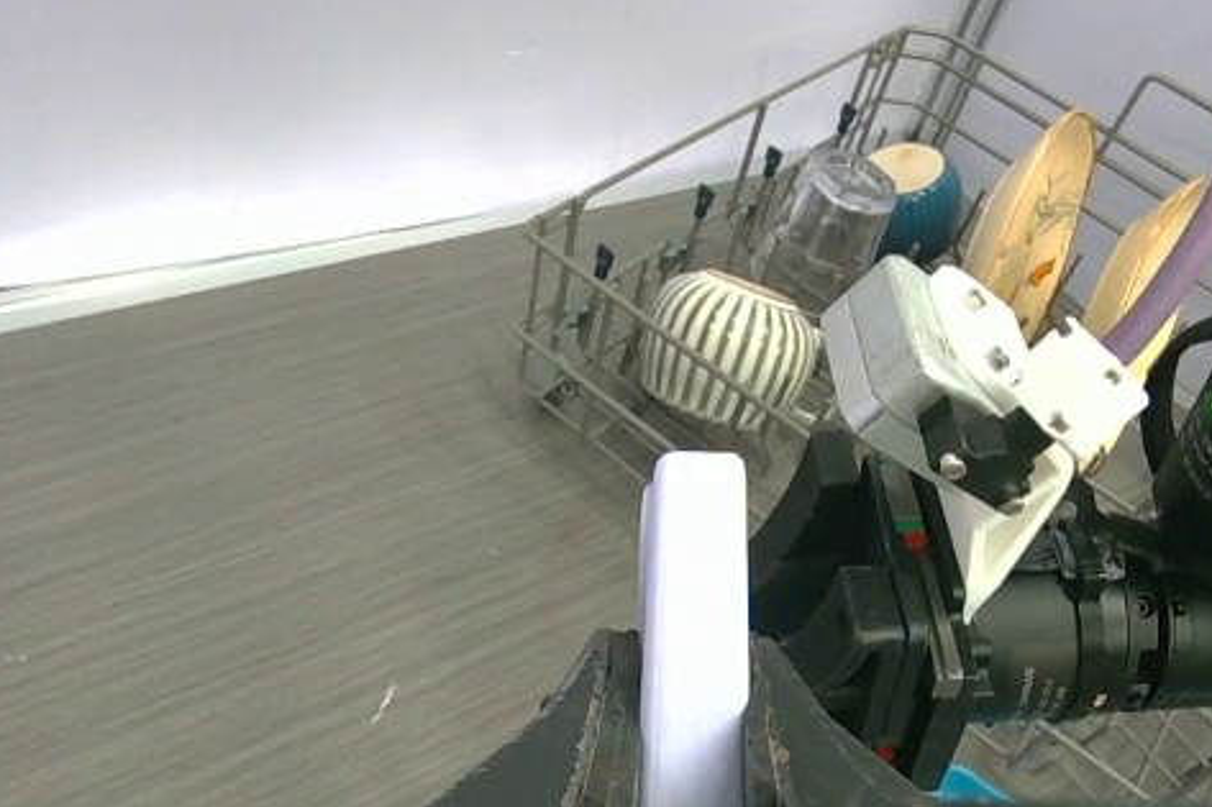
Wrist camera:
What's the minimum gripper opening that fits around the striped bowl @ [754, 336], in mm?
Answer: 86 mm
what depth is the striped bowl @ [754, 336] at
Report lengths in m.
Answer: Maybe 0.556 m.
